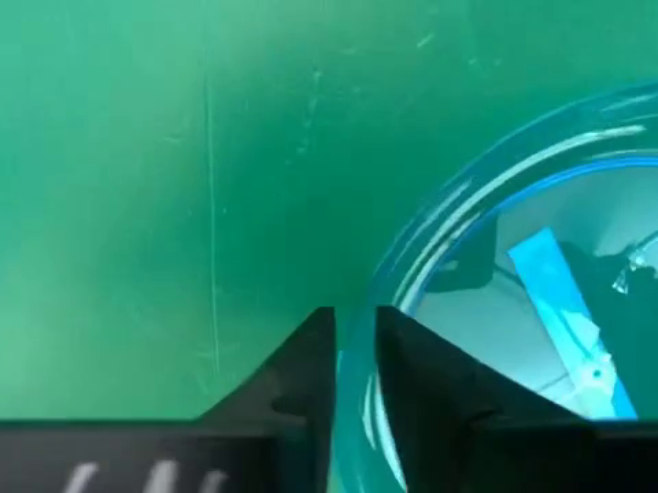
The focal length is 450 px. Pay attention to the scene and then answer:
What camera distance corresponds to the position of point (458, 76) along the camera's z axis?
4.19 inches

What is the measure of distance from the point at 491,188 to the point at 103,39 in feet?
0.314

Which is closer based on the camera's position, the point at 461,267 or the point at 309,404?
the point at 309,404

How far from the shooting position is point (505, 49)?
0.106m

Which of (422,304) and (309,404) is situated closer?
(309,404)

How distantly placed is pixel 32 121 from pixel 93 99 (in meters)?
0.015

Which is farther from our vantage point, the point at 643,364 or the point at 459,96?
the point at 643,364

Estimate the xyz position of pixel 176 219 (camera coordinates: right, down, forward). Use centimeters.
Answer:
(-3.7, -0.6, 10.7)

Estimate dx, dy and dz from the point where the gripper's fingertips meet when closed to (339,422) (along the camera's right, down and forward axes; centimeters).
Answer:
(-0.3, 2.8, 1.1)

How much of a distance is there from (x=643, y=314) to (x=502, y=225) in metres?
0.052

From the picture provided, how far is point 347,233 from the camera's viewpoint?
0.113 meters

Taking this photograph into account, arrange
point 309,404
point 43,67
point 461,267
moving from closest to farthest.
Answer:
point 309,404 → point 43,67 → point 461,267

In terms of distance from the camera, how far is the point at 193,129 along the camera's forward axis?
0.101 meters

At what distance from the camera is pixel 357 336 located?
0.118m

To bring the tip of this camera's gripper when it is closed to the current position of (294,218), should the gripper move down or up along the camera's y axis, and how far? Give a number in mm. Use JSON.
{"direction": "up", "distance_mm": 27}

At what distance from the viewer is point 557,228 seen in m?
0.118

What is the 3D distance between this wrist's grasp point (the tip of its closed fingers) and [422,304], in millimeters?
21

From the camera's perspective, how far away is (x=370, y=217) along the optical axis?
11.2cm

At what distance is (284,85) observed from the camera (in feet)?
0.334

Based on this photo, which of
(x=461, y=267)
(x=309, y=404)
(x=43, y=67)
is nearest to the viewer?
(x=309, y=404)

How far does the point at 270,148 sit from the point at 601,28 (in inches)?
3.25

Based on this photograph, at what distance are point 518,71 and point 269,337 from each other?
0.298 ft

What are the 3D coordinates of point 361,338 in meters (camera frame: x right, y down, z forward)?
(0.008, 0.024, 0.118)

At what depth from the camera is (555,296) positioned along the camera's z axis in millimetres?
123

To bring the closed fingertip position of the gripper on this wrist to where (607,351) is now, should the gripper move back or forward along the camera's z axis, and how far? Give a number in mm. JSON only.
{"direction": "forward", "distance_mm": 19}

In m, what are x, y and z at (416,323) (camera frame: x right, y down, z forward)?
(0.018, 0.016, 0.093)

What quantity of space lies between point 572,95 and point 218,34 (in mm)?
84
